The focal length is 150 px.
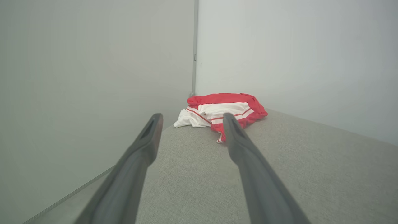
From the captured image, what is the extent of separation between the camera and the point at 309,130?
405mm

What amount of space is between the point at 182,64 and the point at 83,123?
0.507 metres

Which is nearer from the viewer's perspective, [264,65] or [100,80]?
[100,80]

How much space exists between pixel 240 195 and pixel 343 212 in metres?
0.154

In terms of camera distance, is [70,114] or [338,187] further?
[70,114]

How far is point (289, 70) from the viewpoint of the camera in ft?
2.105

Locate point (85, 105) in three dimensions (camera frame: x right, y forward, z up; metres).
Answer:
(-0.322, 0.426, 0.002)

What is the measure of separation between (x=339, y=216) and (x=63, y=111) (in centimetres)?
59.8

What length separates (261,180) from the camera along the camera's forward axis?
0.192ft

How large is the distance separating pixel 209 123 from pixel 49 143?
406 millimetres

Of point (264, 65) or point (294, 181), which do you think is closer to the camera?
point (294, 181)

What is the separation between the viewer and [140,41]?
537mm

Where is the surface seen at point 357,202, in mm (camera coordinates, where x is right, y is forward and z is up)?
(253, 223, -153)

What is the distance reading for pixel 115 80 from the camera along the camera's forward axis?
49.0 cm

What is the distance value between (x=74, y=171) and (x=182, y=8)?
735 mm

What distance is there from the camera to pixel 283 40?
2.016 ft

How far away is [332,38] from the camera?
52.8cm

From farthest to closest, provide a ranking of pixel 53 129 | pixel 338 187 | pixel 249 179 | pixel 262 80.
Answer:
pixel 262 80 → pixel 53 129 → pixel 338 187 → pixel 249 179

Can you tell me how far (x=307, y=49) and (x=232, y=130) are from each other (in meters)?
0.683

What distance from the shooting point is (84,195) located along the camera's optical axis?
1.524 ft

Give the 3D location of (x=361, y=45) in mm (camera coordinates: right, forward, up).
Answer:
(556, 488, 211)

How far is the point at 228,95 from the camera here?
0.491 meters

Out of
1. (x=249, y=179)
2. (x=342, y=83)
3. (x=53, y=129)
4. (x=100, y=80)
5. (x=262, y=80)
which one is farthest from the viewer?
(x=262, y=80)
